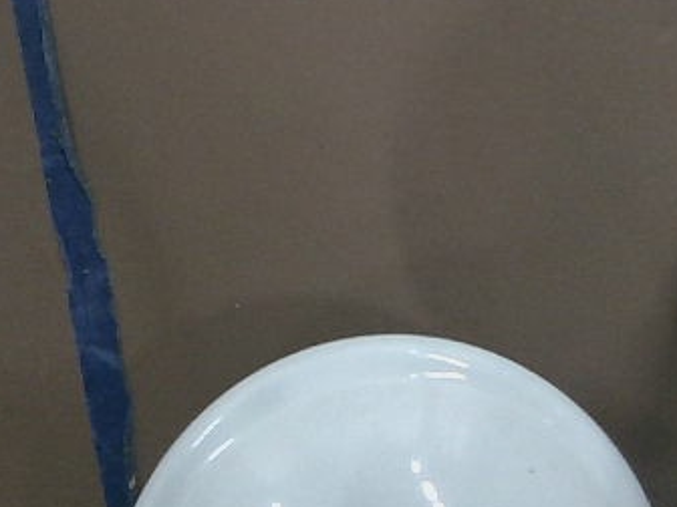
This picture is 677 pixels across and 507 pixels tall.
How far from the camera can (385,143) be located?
0.694 feet

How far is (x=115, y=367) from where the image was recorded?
0.208m

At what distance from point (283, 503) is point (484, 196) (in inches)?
3.20

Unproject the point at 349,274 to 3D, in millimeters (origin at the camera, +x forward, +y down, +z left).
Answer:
(211, 5, -3)

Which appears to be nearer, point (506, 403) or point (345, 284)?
point (506, 403)

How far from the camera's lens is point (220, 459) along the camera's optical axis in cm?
18.1

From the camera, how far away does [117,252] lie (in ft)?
0.684

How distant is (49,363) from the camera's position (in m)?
0.207

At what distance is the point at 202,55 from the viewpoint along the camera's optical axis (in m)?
0.210

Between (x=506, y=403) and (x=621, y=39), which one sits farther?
(x=621, y=39)

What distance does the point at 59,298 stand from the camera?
8.17 inches

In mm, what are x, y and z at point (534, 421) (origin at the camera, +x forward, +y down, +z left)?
(178, 31, -37)

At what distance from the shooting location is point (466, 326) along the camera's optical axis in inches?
8.34

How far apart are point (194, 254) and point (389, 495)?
0.069 m

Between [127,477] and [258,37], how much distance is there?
0.101 metres

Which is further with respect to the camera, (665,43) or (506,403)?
(665,43)

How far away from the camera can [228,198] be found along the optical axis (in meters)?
0.210

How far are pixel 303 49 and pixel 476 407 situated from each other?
89 mm

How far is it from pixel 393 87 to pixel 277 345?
0.210ft

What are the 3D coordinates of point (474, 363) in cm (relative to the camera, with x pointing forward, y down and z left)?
(18.0, 2.1, -2.6)
